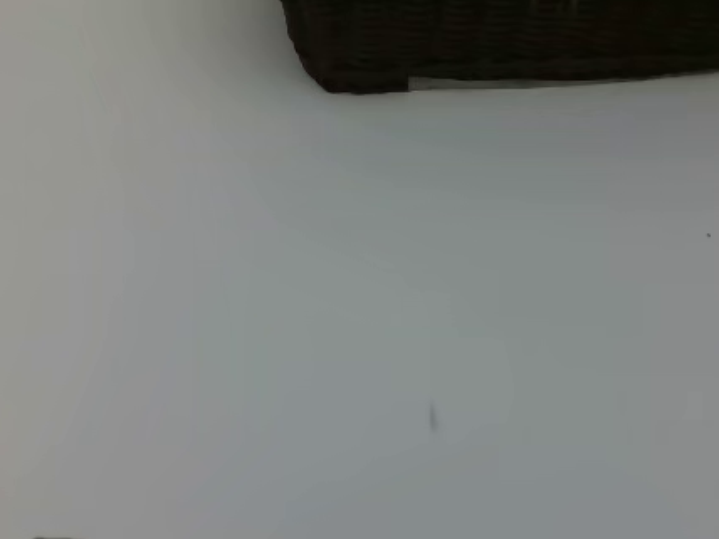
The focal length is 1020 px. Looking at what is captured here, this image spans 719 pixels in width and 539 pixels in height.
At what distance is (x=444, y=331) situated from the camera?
453 mm

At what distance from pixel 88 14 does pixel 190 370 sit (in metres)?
0.243

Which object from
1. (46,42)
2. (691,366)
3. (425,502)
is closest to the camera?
(425,502)

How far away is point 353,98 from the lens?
1.786 feet

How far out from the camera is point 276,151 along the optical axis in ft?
1.704

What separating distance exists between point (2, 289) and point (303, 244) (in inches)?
5.32

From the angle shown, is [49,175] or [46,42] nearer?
[49,175]

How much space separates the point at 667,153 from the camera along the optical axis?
1.717ft

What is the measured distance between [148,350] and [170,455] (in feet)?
0.174

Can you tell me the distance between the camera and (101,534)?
39.3 cm

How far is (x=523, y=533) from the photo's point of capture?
0.394 metres

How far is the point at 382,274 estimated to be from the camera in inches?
18.62

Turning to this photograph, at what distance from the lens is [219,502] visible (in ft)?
1.317

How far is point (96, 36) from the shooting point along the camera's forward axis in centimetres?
56.9

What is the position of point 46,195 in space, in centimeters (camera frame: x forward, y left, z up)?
(49.8, 14.9, 3.5)

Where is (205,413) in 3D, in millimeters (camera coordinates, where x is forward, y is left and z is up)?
(426, 64, -60)

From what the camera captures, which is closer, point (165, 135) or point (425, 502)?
point (425, 502)

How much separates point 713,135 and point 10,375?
0.363 m

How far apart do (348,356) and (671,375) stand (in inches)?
5.57

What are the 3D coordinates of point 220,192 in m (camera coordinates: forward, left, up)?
(0.502, 0.067, 0.037)

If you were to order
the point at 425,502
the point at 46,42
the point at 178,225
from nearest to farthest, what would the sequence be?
the point at 425,502, the point at 178,225, the point at 46,42

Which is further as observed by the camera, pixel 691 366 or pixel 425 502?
pixel 691 366

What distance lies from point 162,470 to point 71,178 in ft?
0.551
